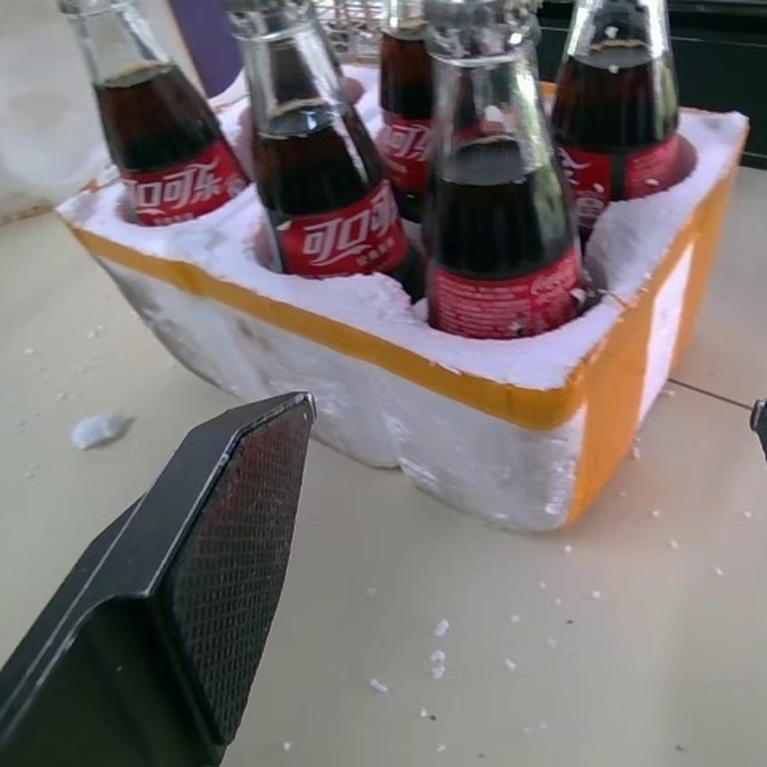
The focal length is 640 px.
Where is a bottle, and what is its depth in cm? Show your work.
Position in the image: (181, 171)
Edges: (101, 117), (194, 87)
Apparent size = √((194 − 101)² + (117 − 87)²) = 98 px
Real size ≈ 3.8 cm
Depth = focal length × real size ÷ apparent size = 640 × 3.8 ÷ 98 = 24.8 cm
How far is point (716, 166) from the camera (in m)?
0.229
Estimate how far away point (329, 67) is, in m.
0.206
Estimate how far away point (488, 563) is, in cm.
24.5
